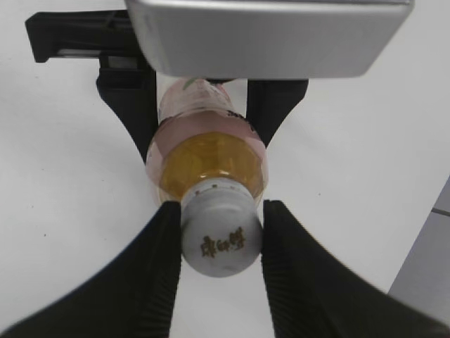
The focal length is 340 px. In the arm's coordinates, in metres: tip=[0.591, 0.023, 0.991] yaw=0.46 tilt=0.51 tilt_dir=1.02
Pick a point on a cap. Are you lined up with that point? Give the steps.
Cap: at (221, 236)
Where the gripper would land: (223, 228)
Gap right in the picture ≈ -0.005 m
Gap up in the picture ≈ 0.001 m
Picture right, in the arm's axes = (cos(yaw), sin(yaw)) = (cos(0.46), sin(0.46)) = (0.896, 0.444)
Picture up, in the arm's axes = (-sin(yaw), cos(yaw)) = (-0.444, 0.896)
Move = gap right × picture right + gap up × picture up = -0.005 × (0.896, 0.444) + 0.001 × (-0.444, 0.896) = (-0.005, -0.001) m
Goal = tip + move = (0.591, 0.023) + (-0.005, -0.001) = (0.586, 0.022) m
Length of the move = √((-0.005)² + (-0.001)²) = 0.005 m
Lined up (within 0.02 m)? 0.005 < 0.02, so yes
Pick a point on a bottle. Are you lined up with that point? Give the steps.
Bottle: at (207, 158)
Where the gripper would land: (223, 228)
Gap right in the picture ≈ 0.001 m
Gap up in the picture ≈ 0.023 m
Picture right, in the arm's axes = (cos(yaw), sin(yaw)) = (cos(0.46), sin(0.46)) = (0.896, 0.444)
Picture up, in the arm's axes = (-sin(yaw), cos(yaw)) = (-0.444, 0.896)
Move = gap right × picture right + gap up × picture up = 0.001 × (0.896, 0.444) + 0.023 × (-0.444, 0.896) = (-0.009, 0.021) m
Goal = tip + move = (0.591, 0.023) + (-0.009, 0.021) = (0.582, 0.044) m
Length of the move = √((-0.009)² + 0.021²) = 0.023 m
Lined up (within 0.02 m)? 0.023 ≥ 0.02, so no
